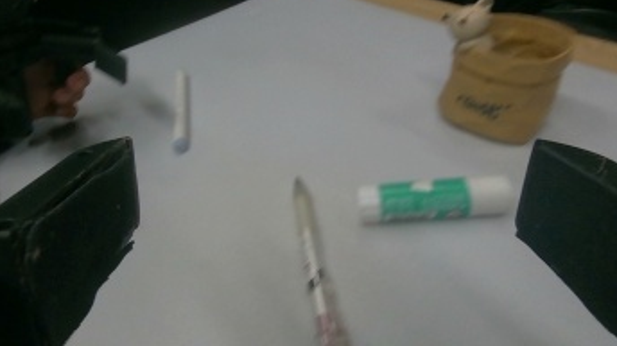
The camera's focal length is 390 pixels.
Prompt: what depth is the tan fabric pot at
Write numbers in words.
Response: two hundred seventy-nine millimetres

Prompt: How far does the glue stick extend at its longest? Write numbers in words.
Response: ninety-five millimetres

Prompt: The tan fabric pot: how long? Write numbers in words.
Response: ninety-nine millimetres

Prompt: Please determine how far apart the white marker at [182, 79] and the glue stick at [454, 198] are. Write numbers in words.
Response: three hundred twenty millimetres

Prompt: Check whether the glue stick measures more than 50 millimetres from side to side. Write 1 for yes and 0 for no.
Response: 0

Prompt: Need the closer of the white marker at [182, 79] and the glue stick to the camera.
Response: the glue stick

